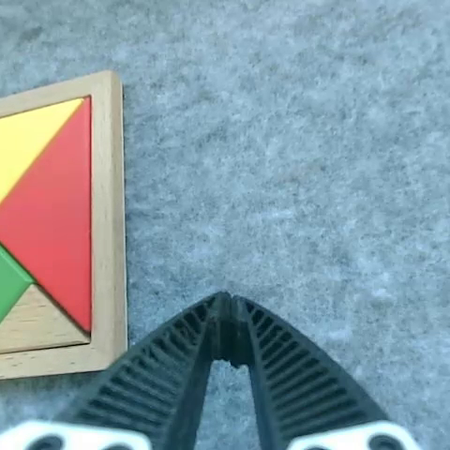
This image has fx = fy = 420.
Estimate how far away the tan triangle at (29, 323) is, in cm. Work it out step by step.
Real size: about 2.2 cm
Endpoints: (26, 289), (33, 349)
Apparent size = sqrt((33 - 26)^2 + (349 - 289)^2) = 60 px
Depth = focal length * real size / apparent size = 420 * 2.2 / 60 = 15.4 cm
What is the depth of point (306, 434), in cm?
7.9
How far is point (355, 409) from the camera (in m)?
0.084
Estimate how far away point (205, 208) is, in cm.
16.1
